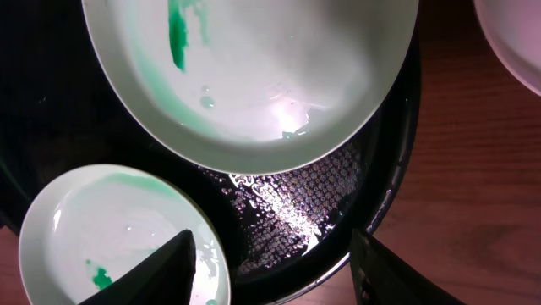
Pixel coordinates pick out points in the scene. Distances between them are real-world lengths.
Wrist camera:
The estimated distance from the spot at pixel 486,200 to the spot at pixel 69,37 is 311 millimetres.
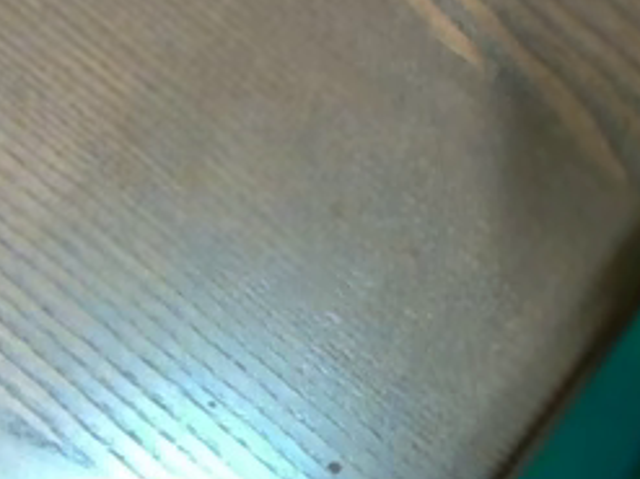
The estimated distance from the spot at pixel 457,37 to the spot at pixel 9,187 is 154 millimetres.
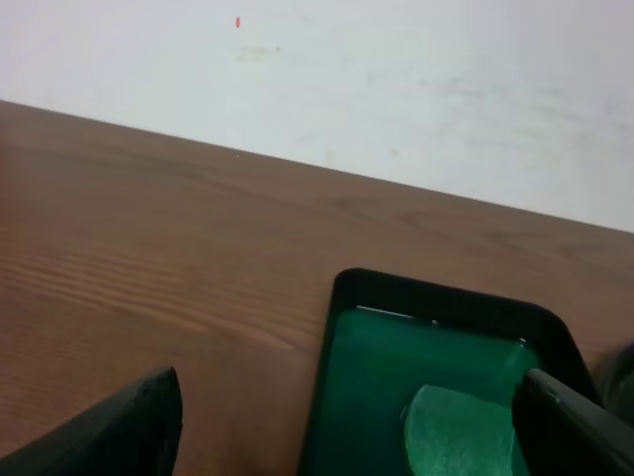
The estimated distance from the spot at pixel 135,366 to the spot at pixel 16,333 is 86 millimetres.
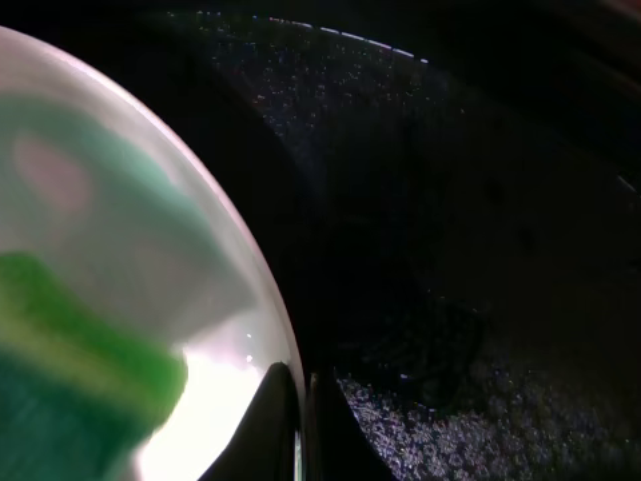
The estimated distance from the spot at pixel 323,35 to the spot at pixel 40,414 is 120 millimetres.
